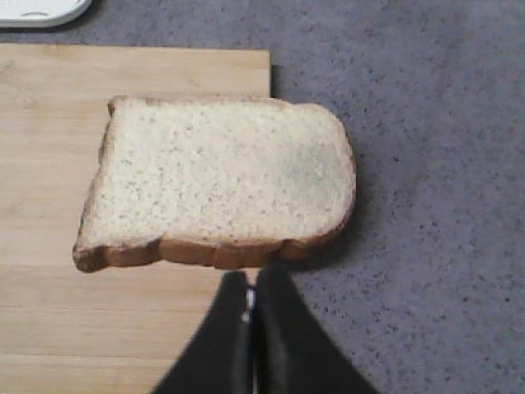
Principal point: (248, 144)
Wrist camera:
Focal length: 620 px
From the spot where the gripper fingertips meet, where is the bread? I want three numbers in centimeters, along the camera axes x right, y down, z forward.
(-1.5, -1.2, 20.6)
